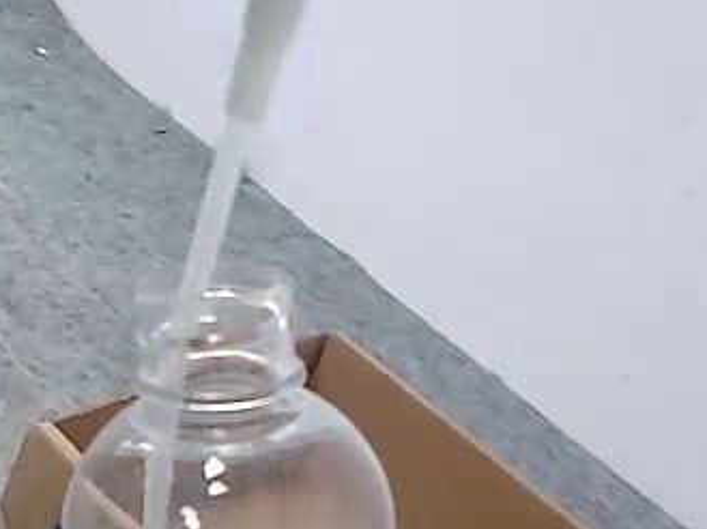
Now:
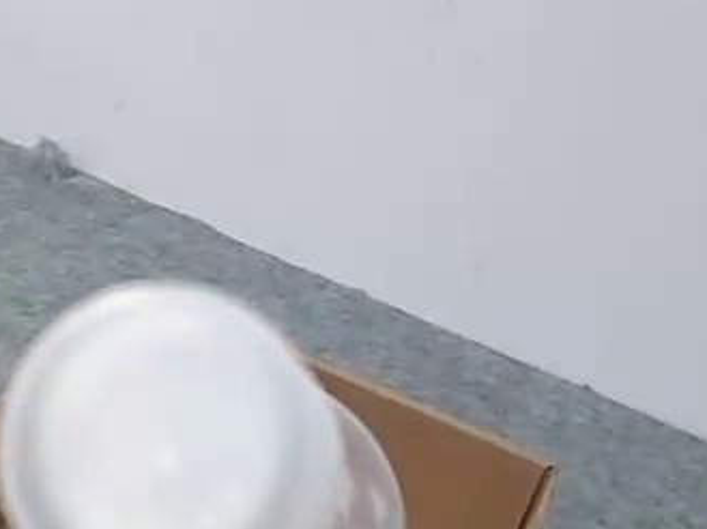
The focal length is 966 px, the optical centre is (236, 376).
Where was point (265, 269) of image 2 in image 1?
[408, 327]
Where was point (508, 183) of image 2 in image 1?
[688, 315]
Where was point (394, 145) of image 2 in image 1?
[580, 244]
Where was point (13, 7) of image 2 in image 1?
[240, 8]
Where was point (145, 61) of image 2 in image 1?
[353, 94]
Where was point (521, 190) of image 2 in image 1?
[699, 326]
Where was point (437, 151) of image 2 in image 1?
[623, 263]
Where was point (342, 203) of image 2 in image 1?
[507, 285]
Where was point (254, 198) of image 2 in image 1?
[418, 255]
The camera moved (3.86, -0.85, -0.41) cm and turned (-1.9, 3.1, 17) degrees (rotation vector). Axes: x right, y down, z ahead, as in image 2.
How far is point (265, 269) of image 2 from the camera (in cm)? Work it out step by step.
In image 1: (408, 327)
Lens distortion: small
Without the rotation = (408, 327) rotated by (1.9, -3.1, -17) degrees = (329, 255)
Disparity in x = 329 - 265 = 64 px
Pixels from centre = 329 - 236 = 93 px
Depth = (focal length × move right - pixels from centre × move ahead) / disparity = (966 × 3.86 - 93 × (-0.41)) / 64 = (3728.76 - (-38.13)) / 64 = 3766.89 / 64 = 58.9 cm
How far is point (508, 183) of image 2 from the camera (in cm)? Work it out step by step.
In image 1: (688, 315)
Lens distortion: small
Without the rotation = (688, 315) rotated by (1.9, -3.1, -17) degrees = (587, 165)
Disparity in x = 587 - 508 = 79 px
Pixels from centre = 587 - 236 = 351 px
Depth = (focal length × move right - pixels from centre × move ahead) / disparity = (966 × 3.86 - 351 × (-0.41)) / 79 = (3728.76 - (-143.91)) / 79 = 3872.67 / 79 = 49.0 cm
